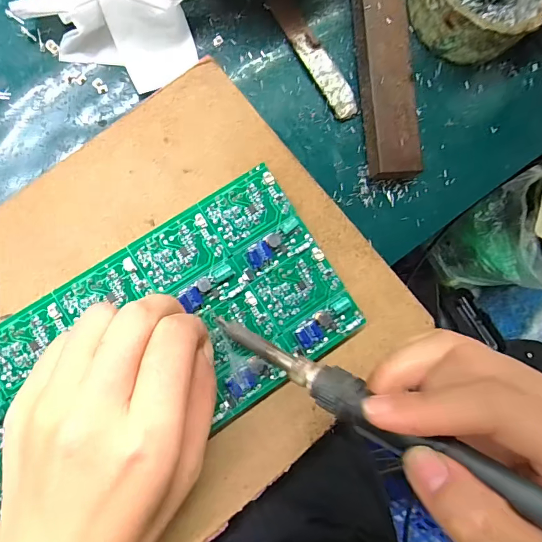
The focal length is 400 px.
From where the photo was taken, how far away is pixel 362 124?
274 millimetres

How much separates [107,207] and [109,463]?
138mm

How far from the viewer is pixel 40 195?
20.3cm

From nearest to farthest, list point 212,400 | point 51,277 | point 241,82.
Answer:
1. point 212,400
2. point 51,277
3. point 241,82

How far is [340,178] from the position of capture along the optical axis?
0.27m

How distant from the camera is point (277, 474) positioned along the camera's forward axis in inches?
9.04

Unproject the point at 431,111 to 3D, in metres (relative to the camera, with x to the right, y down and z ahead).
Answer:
(0.106, -0.110, 0.292)

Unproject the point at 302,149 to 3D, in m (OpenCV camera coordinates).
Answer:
(0.018, -0.081, 0.267)

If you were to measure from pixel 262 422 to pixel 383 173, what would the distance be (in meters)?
0.17

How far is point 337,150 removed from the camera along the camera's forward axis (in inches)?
10.68

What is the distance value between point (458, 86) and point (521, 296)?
500 millimetres

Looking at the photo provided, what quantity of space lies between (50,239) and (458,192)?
0.861ft

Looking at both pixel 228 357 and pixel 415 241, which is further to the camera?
pixel 415 241

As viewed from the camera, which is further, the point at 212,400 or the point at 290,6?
the point at 290,6

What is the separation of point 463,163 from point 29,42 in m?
0.29

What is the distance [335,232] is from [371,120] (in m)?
0.08

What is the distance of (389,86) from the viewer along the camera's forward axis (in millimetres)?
266

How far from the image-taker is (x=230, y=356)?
212 millimetres

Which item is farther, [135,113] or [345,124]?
[345,124]

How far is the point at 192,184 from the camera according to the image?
0.23 m

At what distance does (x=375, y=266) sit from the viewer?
0.25 m

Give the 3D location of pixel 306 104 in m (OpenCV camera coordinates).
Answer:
(0.021, -0.110, 0.268)

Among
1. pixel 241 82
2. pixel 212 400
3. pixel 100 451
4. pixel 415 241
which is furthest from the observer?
pixel 415 241
